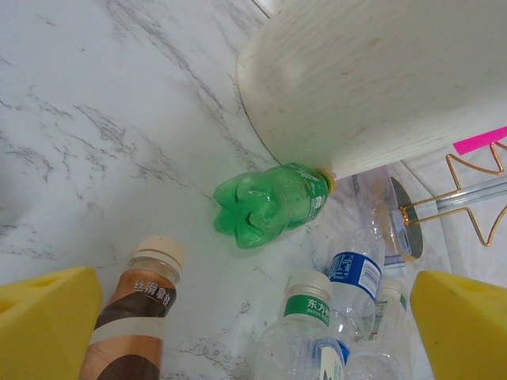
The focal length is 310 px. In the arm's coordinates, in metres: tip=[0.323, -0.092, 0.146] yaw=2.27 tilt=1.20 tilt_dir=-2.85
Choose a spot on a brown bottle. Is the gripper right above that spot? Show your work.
Brown bottle: pixel (135, 317)
Where the gripper would land: (120, 311)
Offset right in the picture ≈ 0.007 m
Offset up in the picture ≈ -0.003 m
Picture right, in the arm's axes = (cos(yaw), sin(yaw)) = (cos(2.27), sin(2.27)) = (-0.644, 0.765)
Picture up, in the arm's axes = (-sin(yaw), cos(yaw)) = (-0.765, -0.644)
Move = offset right × picture right + offset up × picture up = 0.007 × (-0.644, 0.765) + (-0.003) × (-0.765, -0.644) = (-0.002, 0.007) m
New position = tip + move = (0.323, -0.092) + (-0.002, 0.007) = (0.321, -0.085) m
Distance to move = √((-0.002)² + 0.007²) = 0.007 m
Lined up (within 0.02 m)? 0.007 < 0.02, so yes
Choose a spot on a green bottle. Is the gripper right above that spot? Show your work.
Green bottle: pixel (273, 202)
Where the gripper would land: (120, 311)
Offset right in the picture ≈ 0.095 m
Offset up in the picture ≈ 0.089 m
Picture right, in the arm's axes = (cos(yaw), sin(yaw)) = (cos(2.27), sin(2.27)) = (-0.644, 0.765)
Picture up, in the arm's axes = (-sin(yaw), cos(yaw)) = (-0.765, -0.644)
Move = offset right × picture right + offset up × picture up = 0.095 × (-0.644, 0.765) + 0.089 × (-0.765, -0.644) = (-0.129, 0.015) m
New position = tip + move = (0.323, -0.092) + (-0.129, 0.015) = (0.194, -0.077) m
Distance to move = √((-0.129)² + 0.015²) = 0.130 m
Lined up (within 0.02 m)? 0.130 ≥ 0.02, so no
